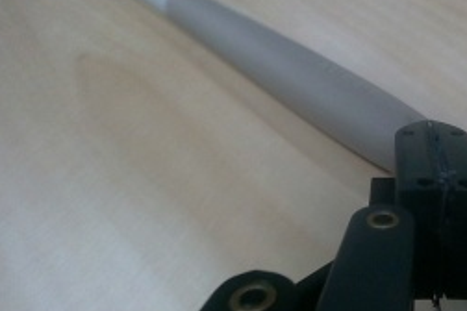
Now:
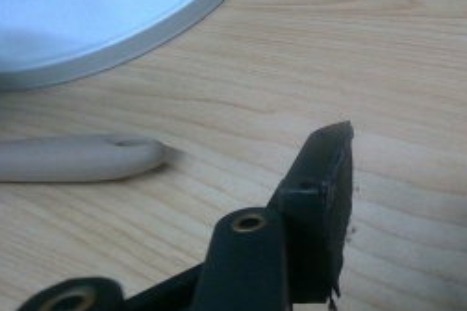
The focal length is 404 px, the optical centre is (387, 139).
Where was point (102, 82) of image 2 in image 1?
out of view
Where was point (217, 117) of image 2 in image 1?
out of view
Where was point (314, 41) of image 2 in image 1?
out of view
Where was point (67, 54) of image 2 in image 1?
out of view
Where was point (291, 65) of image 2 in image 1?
out of view
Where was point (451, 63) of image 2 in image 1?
out of view
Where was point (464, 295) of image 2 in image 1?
out of view
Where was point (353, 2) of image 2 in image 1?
out of view
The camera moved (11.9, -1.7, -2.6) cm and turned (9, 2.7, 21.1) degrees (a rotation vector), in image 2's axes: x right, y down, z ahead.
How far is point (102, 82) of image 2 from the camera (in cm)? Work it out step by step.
Match in image 1: out of view, so can't triangulate
Depth by eye ≈ 21.4 cm
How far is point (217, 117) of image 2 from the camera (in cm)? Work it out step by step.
Match in image 1: out of view, so can't triangulate
Depth by eye ≈ 18.6 cm
